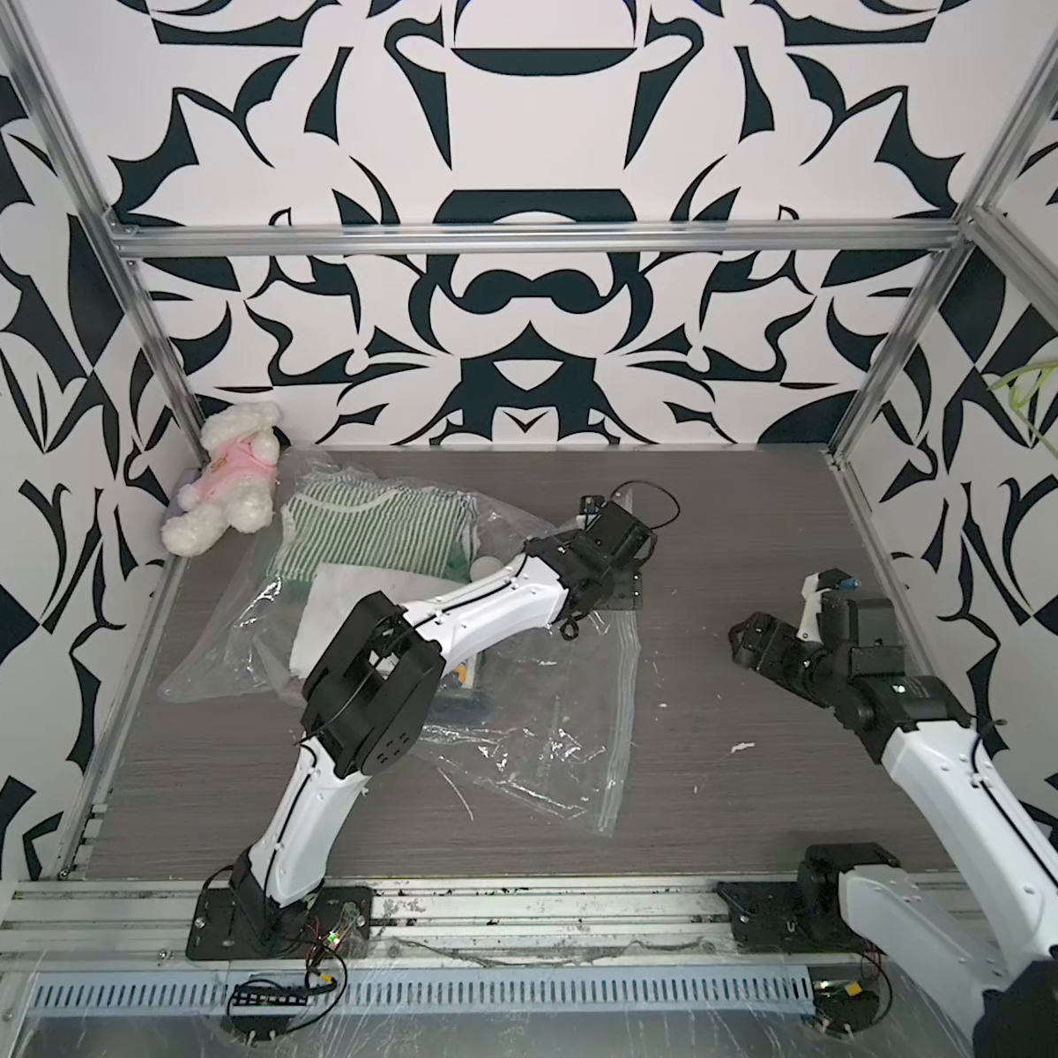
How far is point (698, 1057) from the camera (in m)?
0.678
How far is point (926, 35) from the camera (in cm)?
77.7
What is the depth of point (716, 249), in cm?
98.9
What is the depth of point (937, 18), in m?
0.764
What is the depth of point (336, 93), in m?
0.818
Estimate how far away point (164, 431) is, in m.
1.136
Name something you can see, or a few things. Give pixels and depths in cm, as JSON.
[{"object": "aluminium frame back crossbar", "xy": [264, 236], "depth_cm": 95.6}]
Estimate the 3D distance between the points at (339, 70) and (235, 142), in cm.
16.7
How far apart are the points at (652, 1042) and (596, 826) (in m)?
0.207
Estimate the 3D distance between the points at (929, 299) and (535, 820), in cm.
95.1
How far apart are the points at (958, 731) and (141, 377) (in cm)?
114.7
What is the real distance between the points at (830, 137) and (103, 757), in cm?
127.6
